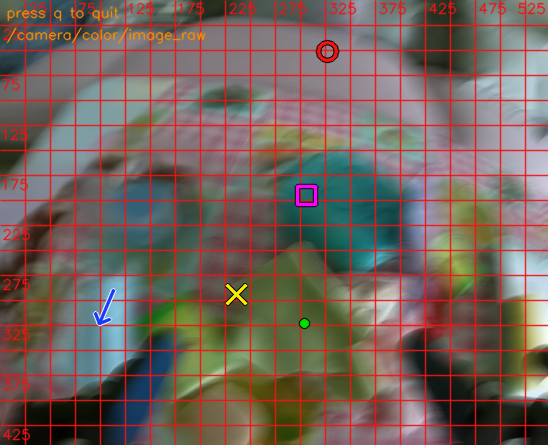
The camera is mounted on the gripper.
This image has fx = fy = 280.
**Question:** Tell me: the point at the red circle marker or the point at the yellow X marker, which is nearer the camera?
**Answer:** the point at the yellow X marker

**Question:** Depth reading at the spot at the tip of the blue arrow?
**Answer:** 15.6cm

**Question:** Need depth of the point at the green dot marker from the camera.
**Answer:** 14.8cm

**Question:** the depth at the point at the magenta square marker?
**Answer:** 16.4cm

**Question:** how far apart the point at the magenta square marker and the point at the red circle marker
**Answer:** 55.3cm

